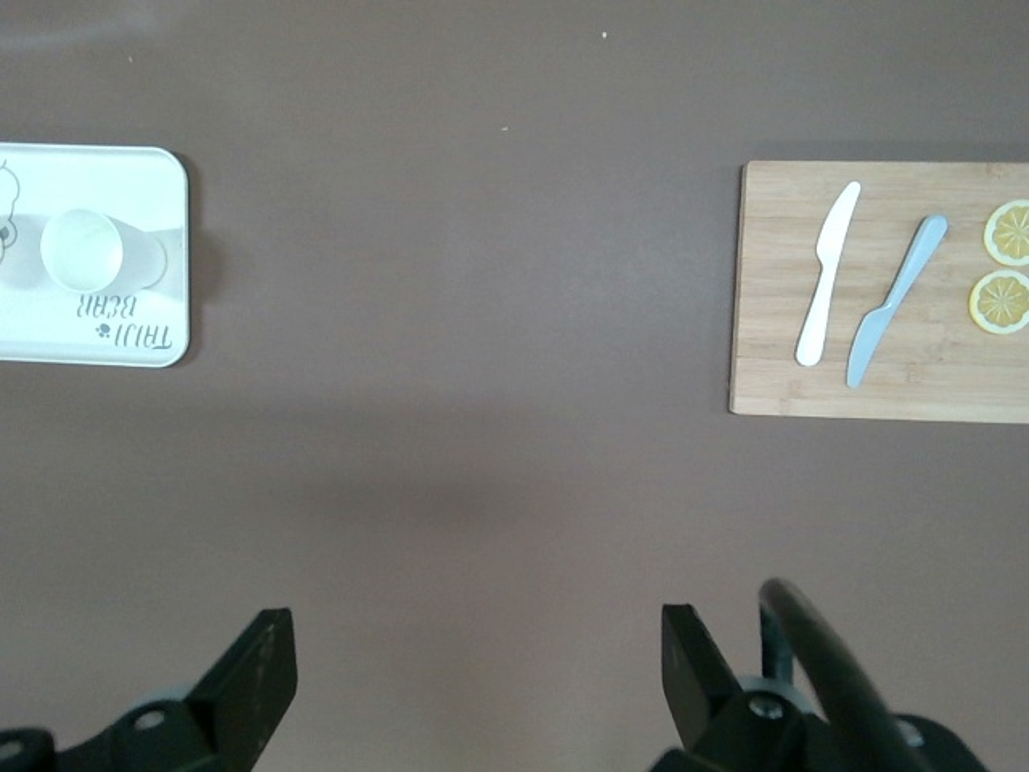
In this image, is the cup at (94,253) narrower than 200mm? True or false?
true
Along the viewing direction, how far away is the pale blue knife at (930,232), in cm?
Around 56.4cm.
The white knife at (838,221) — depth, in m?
0.572m or so.
